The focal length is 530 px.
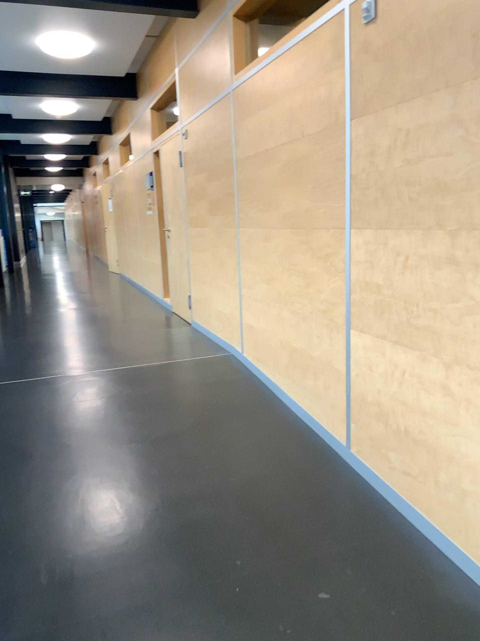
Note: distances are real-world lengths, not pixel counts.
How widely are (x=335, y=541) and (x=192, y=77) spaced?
3.80 meters

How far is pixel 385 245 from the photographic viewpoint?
2.32m

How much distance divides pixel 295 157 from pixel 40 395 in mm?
2330

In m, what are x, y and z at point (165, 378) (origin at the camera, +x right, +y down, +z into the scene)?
(-0.56, 0.49, 4.02)

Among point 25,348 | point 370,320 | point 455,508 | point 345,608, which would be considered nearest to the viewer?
point 345,608

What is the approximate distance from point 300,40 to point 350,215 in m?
1.02

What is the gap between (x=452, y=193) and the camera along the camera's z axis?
74.5 inches

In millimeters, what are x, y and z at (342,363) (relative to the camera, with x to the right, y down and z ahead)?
(526, 252, 2699)

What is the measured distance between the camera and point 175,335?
493 centimetres

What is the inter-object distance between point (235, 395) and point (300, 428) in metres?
0.63

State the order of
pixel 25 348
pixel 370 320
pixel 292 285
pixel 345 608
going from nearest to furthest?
1. pixel 345 608
2. pixel 370 320
3. pixel 292 285
4. pixel 25 348

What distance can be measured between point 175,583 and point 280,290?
1.91 m

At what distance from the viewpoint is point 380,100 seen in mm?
2238

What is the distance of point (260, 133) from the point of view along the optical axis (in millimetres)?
3496

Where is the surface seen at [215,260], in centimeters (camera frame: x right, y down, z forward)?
(-21, -46, 459)

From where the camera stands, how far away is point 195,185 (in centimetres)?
489

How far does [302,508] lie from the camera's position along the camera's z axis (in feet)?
7.90

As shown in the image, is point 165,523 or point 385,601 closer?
point 385,601

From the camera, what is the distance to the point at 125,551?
2.14 metres

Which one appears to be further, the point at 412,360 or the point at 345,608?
the point at 412,360

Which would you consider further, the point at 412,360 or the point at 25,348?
the point at 25,348

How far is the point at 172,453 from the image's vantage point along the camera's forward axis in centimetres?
291

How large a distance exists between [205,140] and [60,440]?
9.25 ft
